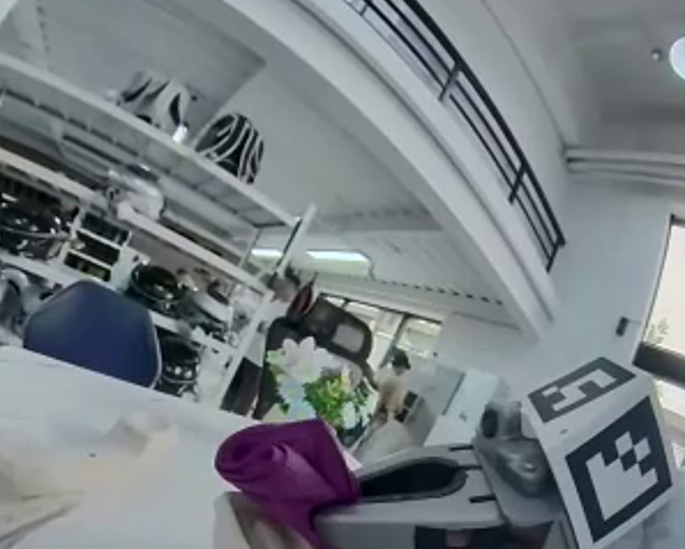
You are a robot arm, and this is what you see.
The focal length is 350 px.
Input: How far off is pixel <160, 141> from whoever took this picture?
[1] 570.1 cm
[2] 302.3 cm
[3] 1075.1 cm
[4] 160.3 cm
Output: 4
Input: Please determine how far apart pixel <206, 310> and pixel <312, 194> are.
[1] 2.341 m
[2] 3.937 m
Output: 1
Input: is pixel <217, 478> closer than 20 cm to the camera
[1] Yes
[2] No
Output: 2
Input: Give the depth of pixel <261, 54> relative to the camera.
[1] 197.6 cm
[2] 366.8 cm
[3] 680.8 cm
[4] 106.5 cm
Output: 1
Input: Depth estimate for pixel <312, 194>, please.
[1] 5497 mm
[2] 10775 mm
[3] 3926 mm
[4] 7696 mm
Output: 3
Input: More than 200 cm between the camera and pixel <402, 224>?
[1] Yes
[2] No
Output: 1
